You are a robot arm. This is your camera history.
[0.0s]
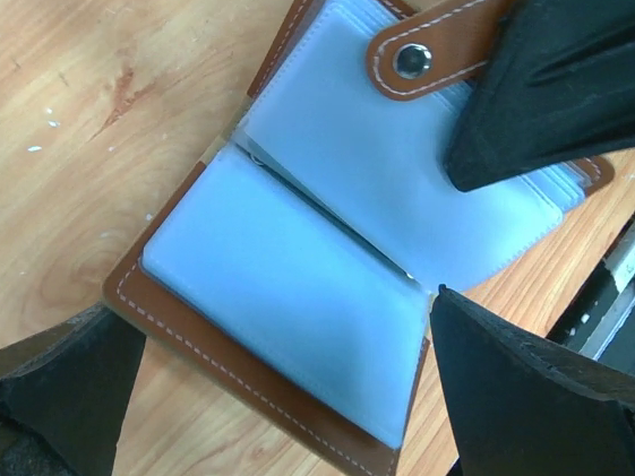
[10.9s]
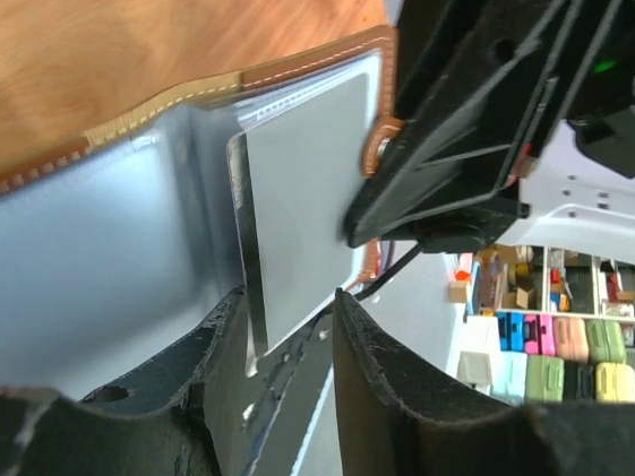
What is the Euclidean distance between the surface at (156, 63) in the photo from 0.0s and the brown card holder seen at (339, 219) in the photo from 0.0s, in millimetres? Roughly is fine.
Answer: 90 mm
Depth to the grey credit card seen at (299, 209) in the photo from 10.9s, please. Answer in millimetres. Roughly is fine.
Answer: 147 mm
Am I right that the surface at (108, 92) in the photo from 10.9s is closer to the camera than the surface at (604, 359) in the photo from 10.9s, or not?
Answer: yes
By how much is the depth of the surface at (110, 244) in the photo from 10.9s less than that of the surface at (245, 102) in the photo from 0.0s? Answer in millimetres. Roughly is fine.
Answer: 79 mm
